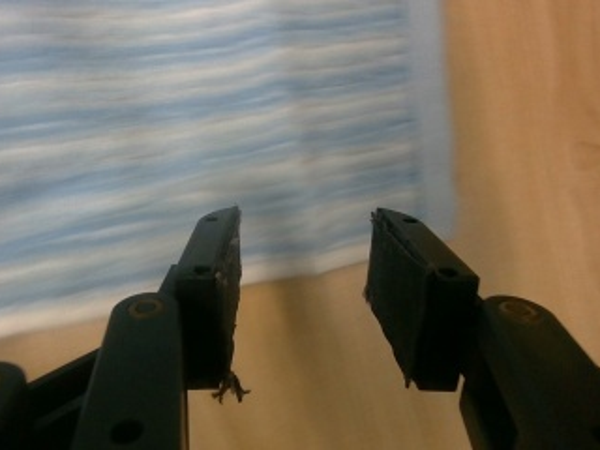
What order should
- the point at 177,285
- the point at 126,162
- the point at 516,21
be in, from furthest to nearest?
the point at 516,21 → the point at 126,162 → the point at 177,285

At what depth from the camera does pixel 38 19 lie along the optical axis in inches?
4.91

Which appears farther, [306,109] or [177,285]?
[306,109]

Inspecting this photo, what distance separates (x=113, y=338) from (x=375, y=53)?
0.131 meters

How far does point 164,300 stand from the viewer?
0.070 m

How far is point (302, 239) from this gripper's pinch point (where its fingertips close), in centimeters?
4.2

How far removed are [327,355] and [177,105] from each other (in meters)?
0.111

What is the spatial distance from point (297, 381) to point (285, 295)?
3.7 cm

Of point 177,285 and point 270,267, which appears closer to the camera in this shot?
point 177,285

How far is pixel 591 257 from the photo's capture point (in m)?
0.182

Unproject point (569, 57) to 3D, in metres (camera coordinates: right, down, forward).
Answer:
(0.103, -0.064, 0.165)

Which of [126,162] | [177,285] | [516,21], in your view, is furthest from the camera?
[516,21]

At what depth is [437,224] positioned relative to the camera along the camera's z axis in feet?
0.541

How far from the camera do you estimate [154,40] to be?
0.436 ft

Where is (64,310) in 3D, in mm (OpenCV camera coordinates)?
(-85, 31, 141)

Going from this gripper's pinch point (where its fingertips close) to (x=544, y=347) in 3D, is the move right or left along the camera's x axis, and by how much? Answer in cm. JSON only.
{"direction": "right", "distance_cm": 3.7}

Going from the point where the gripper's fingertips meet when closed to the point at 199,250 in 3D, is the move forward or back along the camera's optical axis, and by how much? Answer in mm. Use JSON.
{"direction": "back", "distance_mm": 30}

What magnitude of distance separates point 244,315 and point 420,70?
0.370 feet

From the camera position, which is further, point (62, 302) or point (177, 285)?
point (62, 302)

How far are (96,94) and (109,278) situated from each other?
0.064m

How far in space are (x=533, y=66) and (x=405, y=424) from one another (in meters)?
0.153

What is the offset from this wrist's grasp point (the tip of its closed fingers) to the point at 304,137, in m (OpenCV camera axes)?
(0.002, -0.038, 0.036)

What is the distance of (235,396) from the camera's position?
159 millimetres

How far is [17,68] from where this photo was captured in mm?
125

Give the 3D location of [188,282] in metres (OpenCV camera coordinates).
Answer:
(-0.020, 0.010, 0.072)

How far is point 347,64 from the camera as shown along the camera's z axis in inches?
5.82

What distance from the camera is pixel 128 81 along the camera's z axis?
13.3 cm
